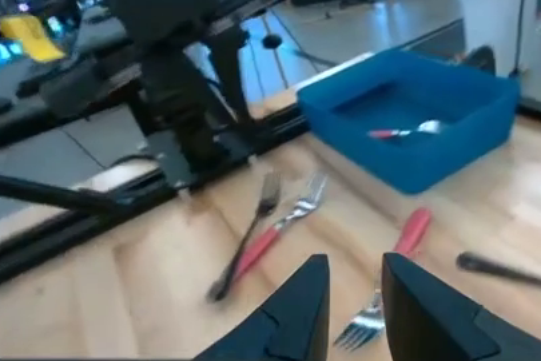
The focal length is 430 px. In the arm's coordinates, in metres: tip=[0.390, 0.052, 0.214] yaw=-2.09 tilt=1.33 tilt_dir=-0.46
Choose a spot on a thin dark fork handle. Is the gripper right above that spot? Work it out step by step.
Thin dark fork handle: at (472, 261)
Spot straight below the gripper: below the image
Offset right in the image ≈ 0.075 m
Offset up in the image ≈ 0.208 m
Image right, in the arm's axes = (cos(yaw), sin(yaw)) = (cos(-2.09), sin(-2.09)) = (-0.496, -0.868)
Image up, in the arm's axes = (-sin(yaw), cos(yaw)) = (0.868, -0.496)
Move = offset right × image right + offset up × image up = 0.075 × (-0.496, -0.868) + 0.208 × (0.868, -0.496) = (0.143, -0.168) m
Target = tip + move = (0.390, 0.052) + (0.143, -0.168) = (0.533, -0.116) m
Distance to move = √(0.143² + (-0.168)²) = 0.221 m
Lined up (within 0.02 m)? 0.221 ≥ 0.02, so no
